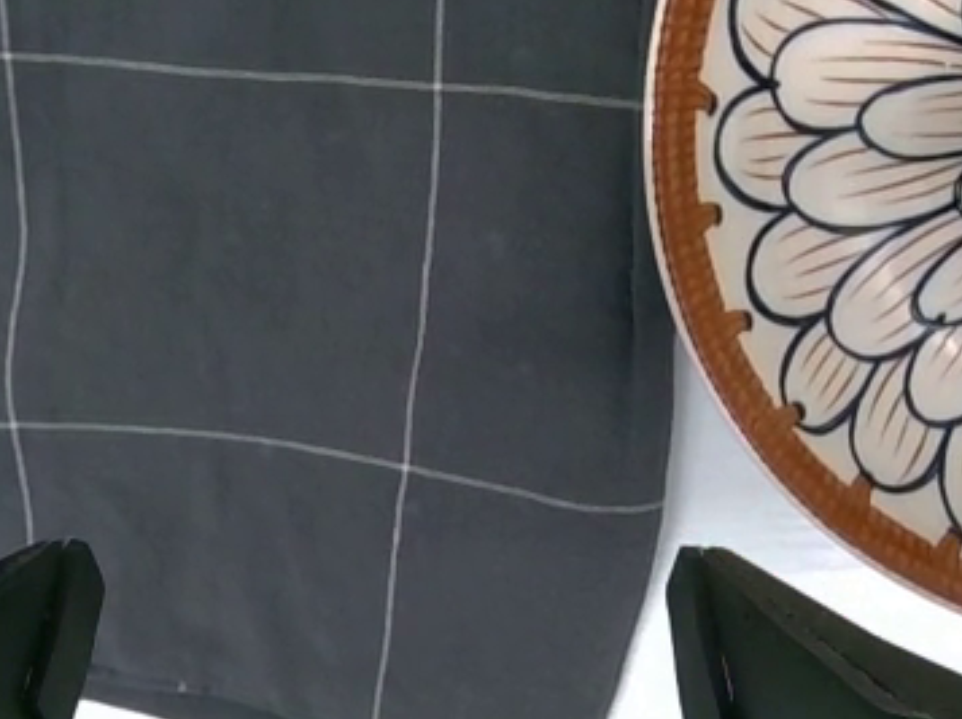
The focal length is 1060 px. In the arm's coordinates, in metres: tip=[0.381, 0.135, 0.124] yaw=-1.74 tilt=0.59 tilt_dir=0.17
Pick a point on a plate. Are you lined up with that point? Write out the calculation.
Plate: pixel (955, 57)
Spot straight below the gripper: (493, 385)
Offset right in the picture: about 0.088 m
Offset up in the picture: about 0.070 m
Picture right, in the arm's axes = (cos(yaw), sin(yaw)) = (cos(-1.74), sin(-1.74)) = (-0.168, -0.986)
Picture up, in the arm's axes = (-sin(yaw), cos(yaw)) = (0.986, -0.168)
Move = offset right * picture right + offset up * picture up = 0.088 * (-0.168, -0.986) + 0.070 * (0.986, -0.168) = (0.054, -0.099) m
Goal = tip + move = (0.381, 0.135) + (0.054, -0.099) = (0.435, 0.036) m
Length of the move = sqrt(0.054^2 + (-0.099)^2) = 0.113 m
Lined up (within 0.02 m)? 0.113 >= 0.02, so no
